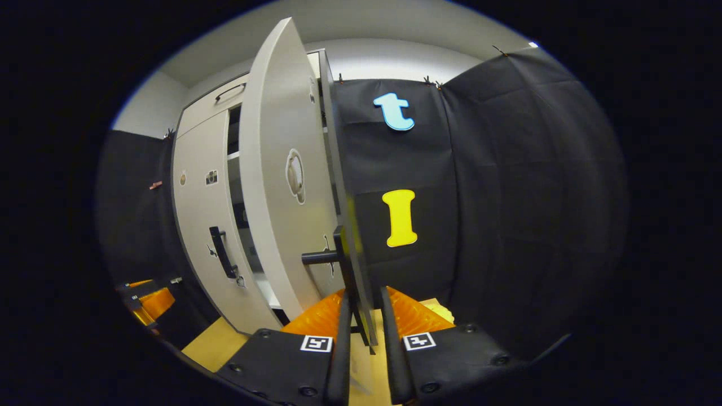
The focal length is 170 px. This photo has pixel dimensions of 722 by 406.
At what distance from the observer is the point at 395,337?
0.07 meters

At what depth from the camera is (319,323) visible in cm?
8.2

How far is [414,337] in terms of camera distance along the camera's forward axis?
6.1 centimetres

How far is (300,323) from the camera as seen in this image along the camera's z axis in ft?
0.26
